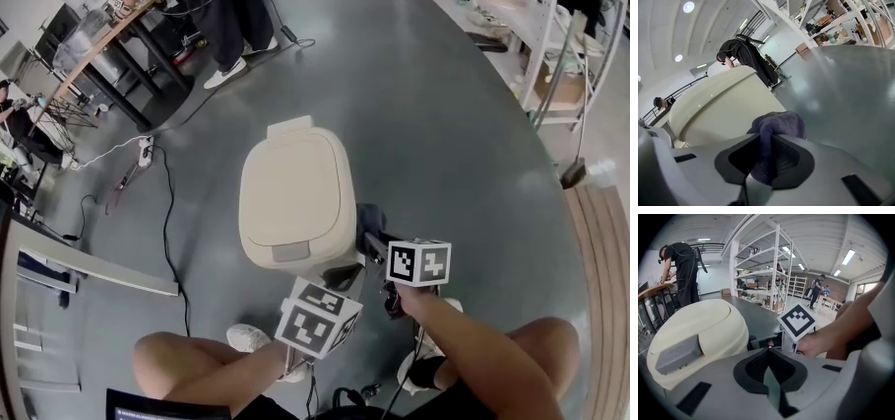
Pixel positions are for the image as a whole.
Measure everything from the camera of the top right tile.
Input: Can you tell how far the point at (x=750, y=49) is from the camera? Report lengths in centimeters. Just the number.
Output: 110.0
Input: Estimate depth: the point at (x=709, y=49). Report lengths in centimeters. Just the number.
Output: 454.8
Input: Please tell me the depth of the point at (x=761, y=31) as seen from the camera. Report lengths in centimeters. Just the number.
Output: 333.1
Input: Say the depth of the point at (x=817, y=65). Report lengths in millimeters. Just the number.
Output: 763
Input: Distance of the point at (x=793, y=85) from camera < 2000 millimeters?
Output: Yes.
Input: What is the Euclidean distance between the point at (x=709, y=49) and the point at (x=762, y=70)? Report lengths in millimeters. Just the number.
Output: 7130
